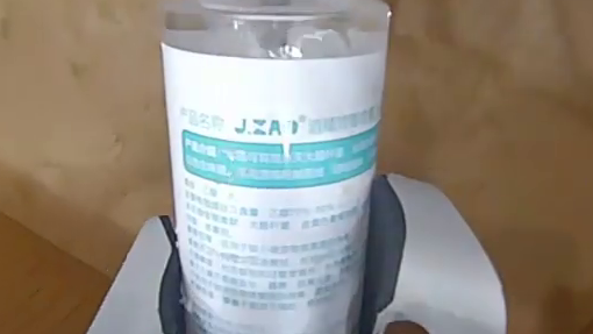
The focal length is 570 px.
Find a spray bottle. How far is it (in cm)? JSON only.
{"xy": [273, 57], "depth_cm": 8.1}
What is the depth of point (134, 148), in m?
0.206
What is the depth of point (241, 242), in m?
0.094
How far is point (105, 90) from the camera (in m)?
0.200
